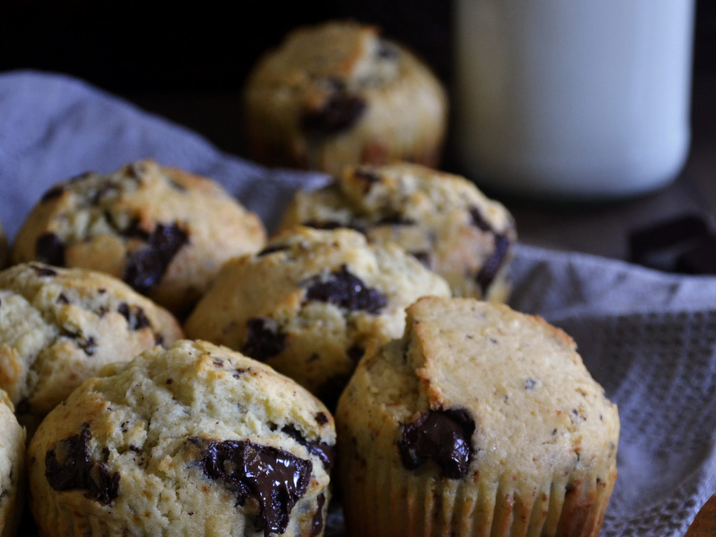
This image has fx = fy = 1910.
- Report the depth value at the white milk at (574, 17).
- about 64 centimetres
